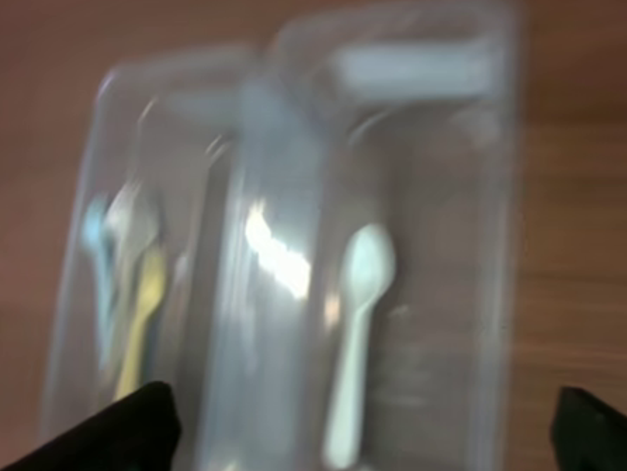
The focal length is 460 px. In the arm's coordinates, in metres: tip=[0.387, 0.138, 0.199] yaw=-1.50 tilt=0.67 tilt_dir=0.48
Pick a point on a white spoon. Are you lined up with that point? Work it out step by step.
White spoon: at (370, 263)
Going straight down, the gripper lands at: (464, 349)
Gap right in the image ≈ -0.063 m
Gap up in the image ≈ 0.057 m
Image right, in the arm's axes = (cos(yaw), sin(yaw)) = (cos(-1.50), sin(-1.50)) = (0.071, -0.997)
Image up, in the arm's axes = (-sin(yaw), cos(yaw)) = (0.997, 0.071)
Move = gap right × image right + gap up × image up = -0.063 × (0.071, -0.997) + 0.057 × (0.997, 0.071) = (0.052, 0.067) m
Goal = tip + move = (0.387, 0.138) + (0.052, 0.067) = (0.439, 0.205) m
Length of the move = √(0.052² + 0.067²) = 0.085 m
Lined up (within 0.02 m)? 0.085 ≥ 0.02, so no
